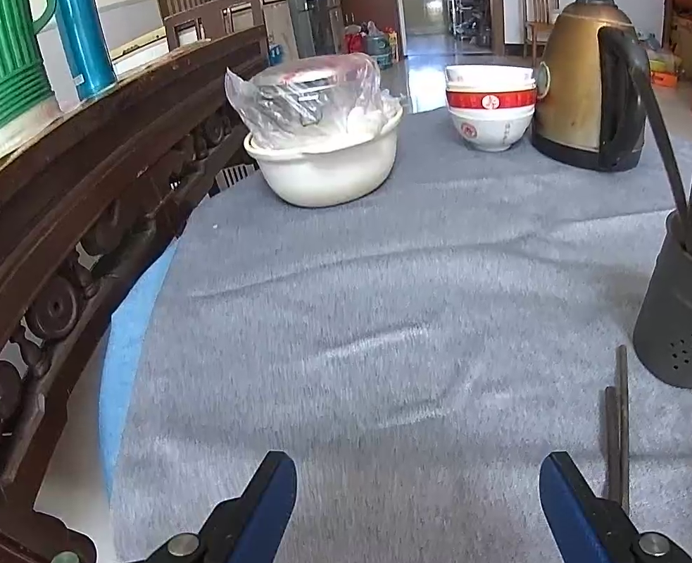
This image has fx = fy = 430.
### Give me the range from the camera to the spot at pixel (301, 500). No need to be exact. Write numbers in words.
twenty-three centimetres

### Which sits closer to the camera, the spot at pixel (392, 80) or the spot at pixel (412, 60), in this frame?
the spot at pixel (392, 80)

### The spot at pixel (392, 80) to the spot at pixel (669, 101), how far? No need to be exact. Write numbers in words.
two hundred twenty-eight centimetres

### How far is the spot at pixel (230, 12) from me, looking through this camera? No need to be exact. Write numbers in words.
one hundred thirty-one centimetres

